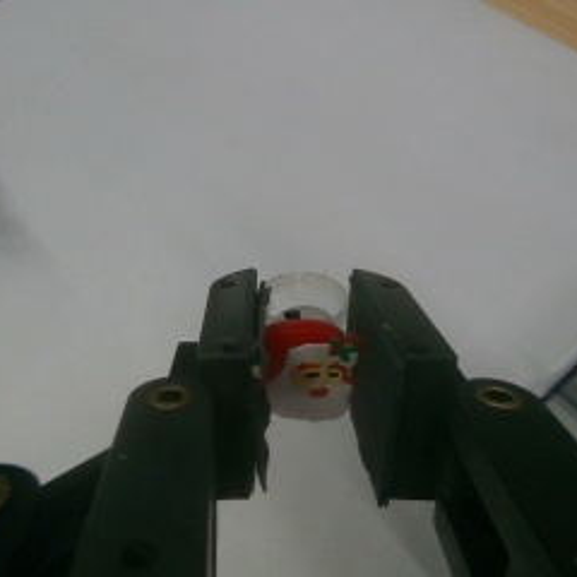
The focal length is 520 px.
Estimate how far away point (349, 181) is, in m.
0.264
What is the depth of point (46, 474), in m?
0.193
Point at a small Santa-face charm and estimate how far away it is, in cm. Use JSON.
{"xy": [311, 349], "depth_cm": 8.3}
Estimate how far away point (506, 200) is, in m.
0.254
